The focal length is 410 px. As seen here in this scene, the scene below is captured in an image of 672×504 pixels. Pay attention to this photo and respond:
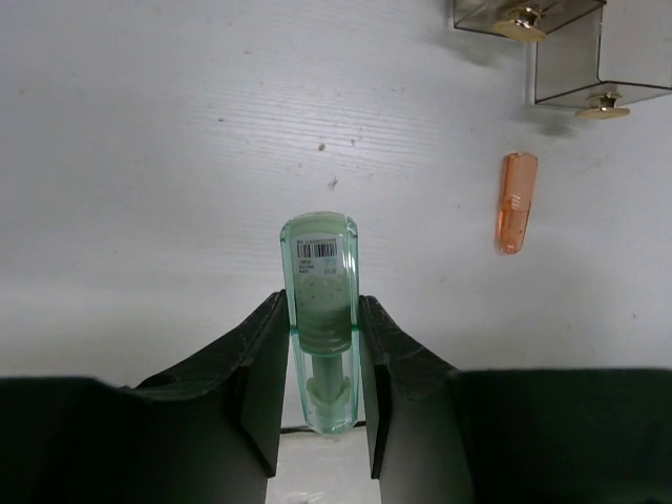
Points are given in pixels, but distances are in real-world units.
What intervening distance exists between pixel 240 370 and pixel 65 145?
0.234 metres

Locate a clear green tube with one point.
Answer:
(320, 306)

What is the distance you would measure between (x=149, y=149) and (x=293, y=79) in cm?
10.7

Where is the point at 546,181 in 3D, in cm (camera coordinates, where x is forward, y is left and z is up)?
(36.4, -18.5, 6.8)

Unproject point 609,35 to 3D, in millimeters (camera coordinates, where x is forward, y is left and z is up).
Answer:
(286, -190, 157)

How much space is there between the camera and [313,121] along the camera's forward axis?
0.291 m

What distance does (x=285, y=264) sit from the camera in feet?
0.453

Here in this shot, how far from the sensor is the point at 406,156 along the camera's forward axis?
0.317 m

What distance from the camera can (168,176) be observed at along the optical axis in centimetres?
26.3

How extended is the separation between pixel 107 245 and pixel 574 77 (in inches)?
13.81

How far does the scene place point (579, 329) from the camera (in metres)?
0.393

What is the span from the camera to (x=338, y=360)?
146 mm

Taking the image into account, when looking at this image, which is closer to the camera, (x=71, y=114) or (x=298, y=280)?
(x=298, y=280)

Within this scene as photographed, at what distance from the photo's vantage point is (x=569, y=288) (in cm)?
38.4

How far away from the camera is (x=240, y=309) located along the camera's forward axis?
0.937 feet

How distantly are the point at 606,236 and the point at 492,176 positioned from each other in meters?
0.146

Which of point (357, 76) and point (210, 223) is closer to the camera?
point (210, 223)

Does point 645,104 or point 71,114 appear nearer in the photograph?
point 71,114
